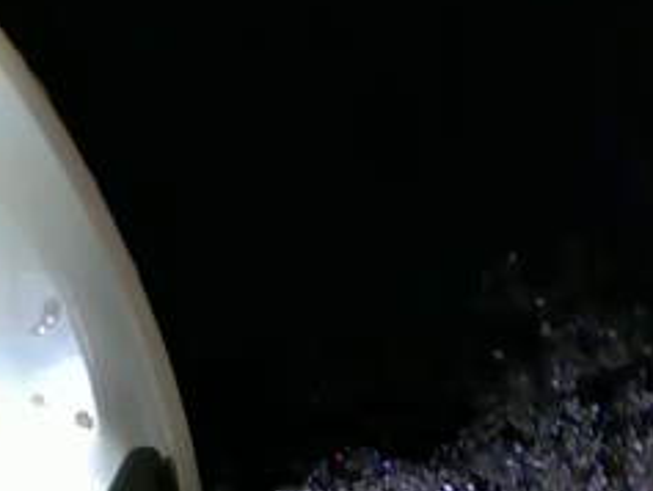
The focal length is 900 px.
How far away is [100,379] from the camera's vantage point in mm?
99

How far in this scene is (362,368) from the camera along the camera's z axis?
0.099 metres

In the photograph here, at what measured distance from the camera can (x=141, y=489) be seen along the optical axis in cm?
8.3

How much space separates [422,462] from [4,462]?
0.048 meters

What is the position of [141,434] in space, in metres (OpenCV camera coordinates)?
(-0.021, 0.021, 0.100)

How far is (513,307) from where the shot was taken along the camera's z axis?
3.77 inches

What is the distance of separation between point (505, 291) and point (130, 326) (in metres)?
0.039

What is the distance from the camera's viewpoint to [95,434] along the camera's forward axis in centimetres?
10.1

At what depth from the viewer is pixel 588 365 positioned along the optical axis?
3.84 inches

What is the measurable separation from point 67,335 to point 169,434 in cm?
1.6

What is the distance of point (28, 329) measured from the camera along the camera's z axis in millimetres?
99

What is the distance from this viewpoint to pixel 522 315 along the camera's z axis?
96 mm

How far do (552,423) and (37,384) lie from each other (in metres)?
0.056

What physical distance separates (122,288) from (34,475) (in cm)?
2.7

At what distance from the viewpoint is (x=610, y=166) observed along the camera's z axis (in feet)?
0.300

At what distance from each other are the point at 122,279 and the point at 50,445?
0.074ft

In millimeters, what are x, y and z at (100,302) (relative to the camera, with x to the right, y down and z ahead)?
(-25, 6, 97)

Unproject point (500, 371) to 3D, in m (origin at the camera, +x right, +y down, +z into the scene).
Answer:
(0.017, 0.013, 0.098)
